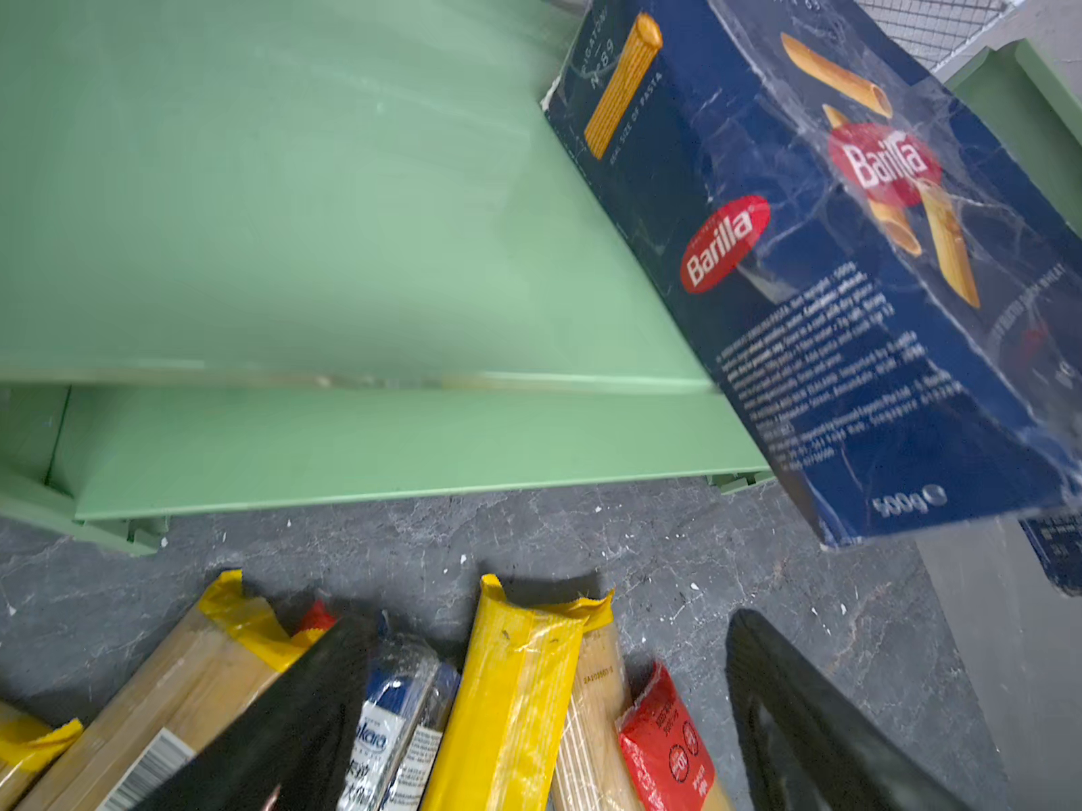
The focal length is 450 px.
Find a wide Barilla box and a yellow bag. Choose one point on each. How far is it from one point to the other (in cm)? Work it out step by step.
Wide Barilla box: pixel (918, 339), depth ≈ 11.5 cm
Yellow bag: pixel (494, 767), depth ≈ 30.2 cm
Gap across the image ≈ 28.1 cm
Depth gap = 30.2 - 11.5 = 18.7 cm
Distance = sqrt(gap across the image^2 + depth gap^2) = sqrt(28.1^2 + 18.7^2) = 33.8 cm
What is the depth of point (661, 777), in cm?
33.1
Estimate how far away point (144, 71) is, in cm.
12.6
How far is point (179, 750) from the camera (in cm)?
24.0
